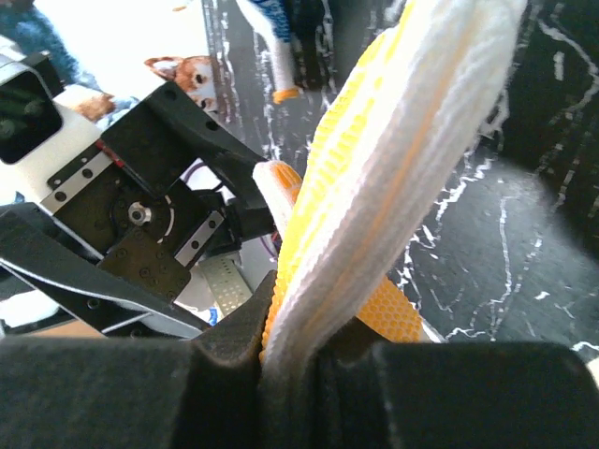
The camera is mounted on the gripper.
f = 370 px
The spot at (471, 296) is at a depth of 9.6 inches.
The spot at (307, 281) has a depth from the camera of 2.5 inches.
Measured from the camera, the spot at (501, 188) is 7.8 inches away.
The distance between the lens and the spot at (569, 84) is 6.1 inches.
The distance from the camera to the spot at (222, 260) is 36.8 inches.
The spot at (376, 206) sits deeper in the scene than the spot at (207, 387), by 0.8 inches.
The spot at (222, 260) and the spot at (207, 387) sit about 36.3 inches from each other.
